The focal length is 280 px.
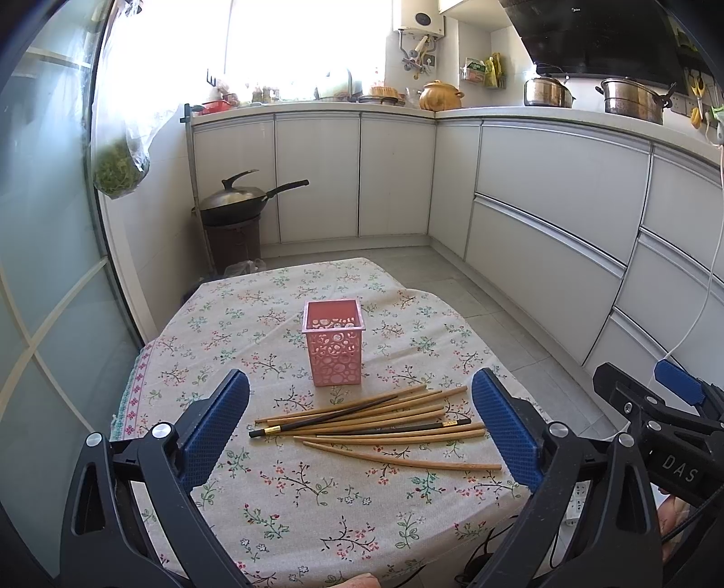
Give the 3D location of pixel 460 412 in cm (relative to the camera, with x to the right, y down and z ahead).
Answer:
(13.4, 15.8, 33.9)

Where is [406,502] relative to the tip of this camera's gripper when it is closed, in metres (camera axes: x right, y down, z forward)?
(0.047, 0.183, 0.102)

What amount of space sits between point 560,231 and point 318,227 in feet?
3.563

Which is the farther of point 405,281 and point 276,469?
point 405,281

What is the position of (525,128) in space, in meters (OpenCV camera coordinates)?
(0.542, -0.553, 0.683)

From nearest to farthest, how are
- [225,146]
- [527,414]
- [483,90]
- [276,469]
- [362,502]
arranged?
[527,414], [362,502], [276,469], [225,146], [483,90]

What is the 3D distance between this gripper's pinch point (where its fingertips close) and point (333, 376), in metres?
0.254

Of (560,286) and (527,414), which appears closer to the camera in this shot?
(527,414)

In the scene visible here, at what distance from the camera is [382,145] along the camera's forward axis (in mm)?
1221

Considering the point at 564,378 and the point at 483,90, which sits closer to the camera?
the point at 564,378

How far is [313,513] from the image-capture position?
0.720 ft

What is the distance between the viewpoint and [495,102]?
4.373 ft

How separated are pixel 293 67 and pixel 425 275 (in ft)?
5.182

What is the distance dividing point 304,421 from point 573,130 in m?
0.926

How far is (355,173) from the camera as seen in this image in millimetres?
1268

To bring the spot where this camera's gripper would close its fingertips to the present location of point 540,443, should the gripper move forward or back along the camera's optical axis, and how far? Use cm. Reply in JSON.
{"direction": "back", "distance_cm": 6.9}

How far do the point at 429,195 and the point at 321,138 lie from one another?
0.641 metres

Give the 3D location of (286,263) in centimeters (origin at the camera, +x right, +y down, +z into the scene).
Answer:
(-37.1, -15.6, 133.0)

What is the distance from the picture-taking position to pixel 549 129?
1.928 ft

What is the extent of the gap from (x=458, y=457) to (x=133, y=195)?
932 mm

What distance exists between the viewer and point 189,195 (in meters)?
1.012

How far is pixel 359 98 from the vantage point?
1.328m

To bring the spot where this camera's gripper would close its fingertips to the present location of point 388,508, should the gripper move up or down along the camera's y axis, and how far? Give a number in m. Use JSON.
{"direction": "down", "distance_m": 0.186}

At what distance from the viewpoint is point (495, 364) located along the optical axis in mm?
409

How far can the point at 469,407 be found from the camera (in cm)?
34.5

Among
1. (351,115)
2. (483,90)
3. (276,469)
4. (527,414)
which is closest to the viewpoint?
(527,414)

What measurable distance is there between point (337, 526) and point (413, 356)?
28.6 centimetres
